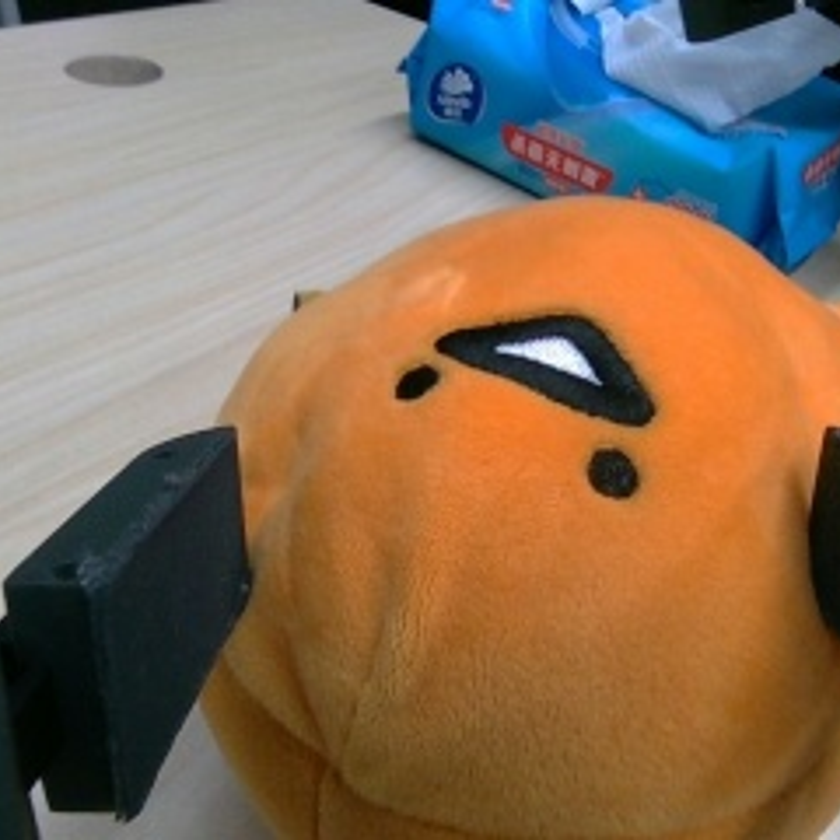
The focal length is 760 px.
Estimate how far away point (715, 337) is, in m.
0.10
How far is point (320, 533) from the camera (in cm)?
8.7
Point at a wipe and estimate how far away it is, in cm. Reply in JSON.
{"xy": [712, 78], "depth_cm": 30.6}
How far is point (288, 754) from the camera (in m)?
0.09
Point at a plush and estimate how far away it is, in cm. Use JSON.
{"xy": [533, 659], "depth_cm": 7.9}
